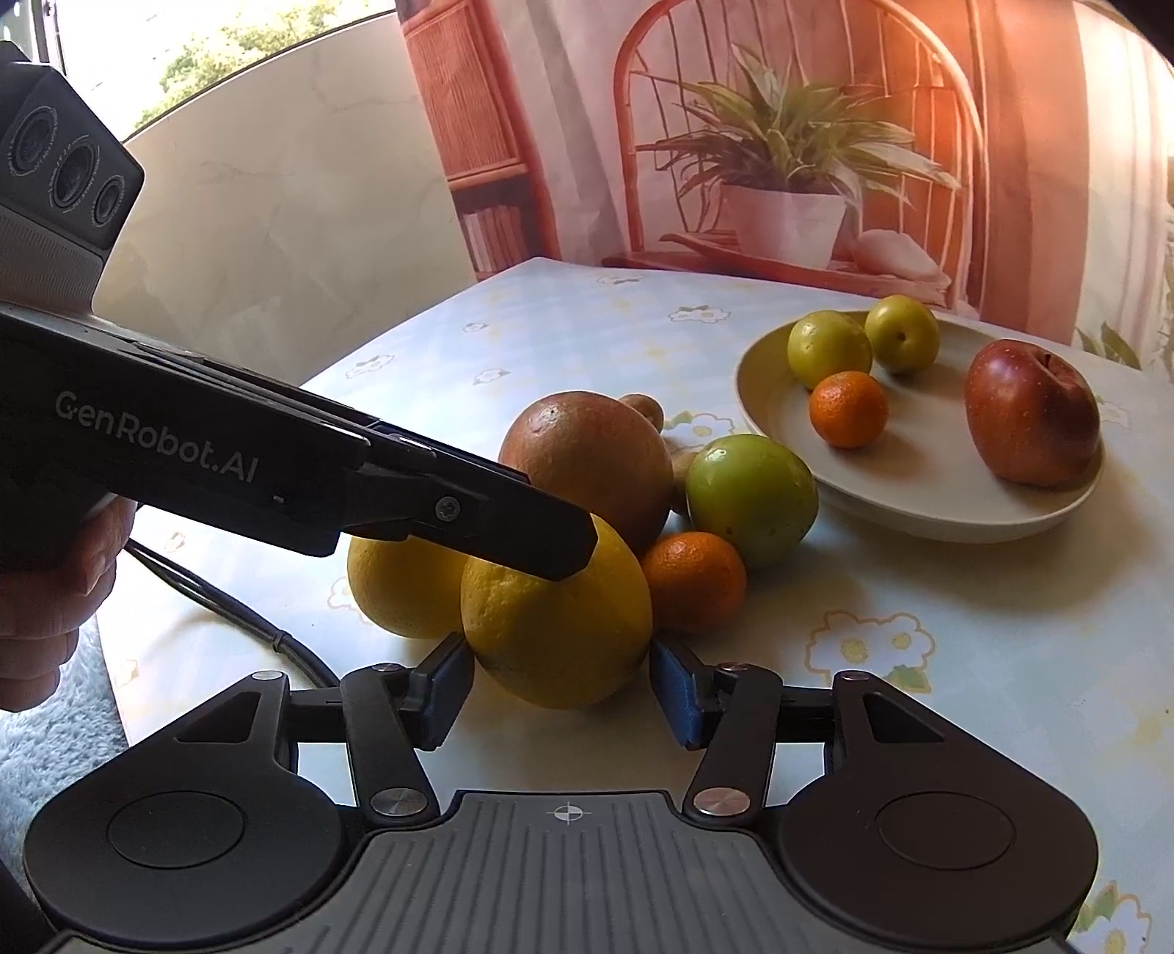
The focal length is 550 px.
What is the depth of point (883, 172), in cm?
37.2
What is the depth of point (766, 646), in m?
0.17
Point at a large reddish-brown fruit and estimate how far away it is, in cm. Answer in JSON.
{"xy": [585, 448], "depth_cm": 17.3}
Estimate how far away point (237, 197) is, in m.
0.76
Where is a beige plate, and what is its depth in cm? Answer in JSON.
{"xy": [923, 481], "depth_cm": 20.0}
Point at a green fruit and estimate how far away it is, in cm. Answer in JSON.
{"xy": [752, 494], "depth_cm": 17.0}
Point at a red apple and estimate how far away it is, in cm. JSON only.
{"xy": [1025, 432], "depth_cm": 15.5}
